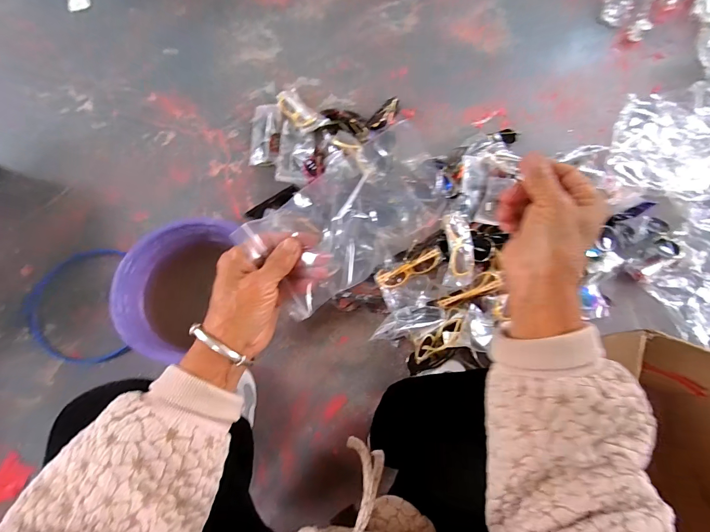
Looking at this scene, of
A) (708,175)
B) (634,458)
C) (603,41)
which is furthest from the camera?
(603,41)

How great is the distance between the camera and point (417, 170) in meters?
0.89

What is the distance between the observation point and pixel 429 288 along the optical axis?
76.8 centimetres

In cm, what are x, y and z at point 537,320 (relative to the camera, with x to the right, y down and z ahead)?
(13.7, 4.1, 25.8)

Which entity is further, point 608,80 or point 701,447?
point 608,80

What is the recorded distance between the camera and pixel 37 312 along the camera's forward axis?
2.432 feet

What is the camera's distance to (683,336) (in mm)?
769

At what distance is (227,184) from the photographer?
0.88 metres

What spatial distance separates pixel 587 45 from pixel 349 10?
83.0cm

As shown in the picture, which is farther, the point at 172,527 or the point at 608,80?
the point at 608,80

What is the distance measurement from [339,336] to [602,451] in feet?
1.83

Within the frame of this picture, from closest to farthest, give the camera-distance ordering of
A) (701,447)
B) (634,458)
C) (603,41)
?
(634,458) < (701,447) < (603,41)

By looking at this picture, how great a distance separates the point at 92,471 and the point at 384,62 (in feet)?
3.73

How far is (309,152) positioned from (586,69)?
0.95m

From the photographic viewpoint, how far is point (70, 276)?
763 millimetres

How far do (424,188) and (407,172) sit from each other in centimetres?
8.7

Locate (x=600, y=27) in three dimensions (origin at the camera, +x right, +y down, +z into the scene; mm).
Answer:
(836, -813, 1168)

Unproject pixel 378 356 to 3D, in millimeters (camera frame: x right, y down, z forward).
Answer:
(51, 197, 750)

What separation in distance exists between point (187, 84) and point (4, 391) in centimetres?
87.5

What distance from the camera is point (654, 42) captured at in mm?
1184

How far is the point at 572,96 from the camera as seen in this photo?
3.395 feet

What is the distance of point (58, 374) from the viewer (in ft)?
2.25

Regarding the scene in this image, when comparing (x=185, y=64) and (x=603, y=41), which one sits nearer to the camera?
(x=185, y=64)
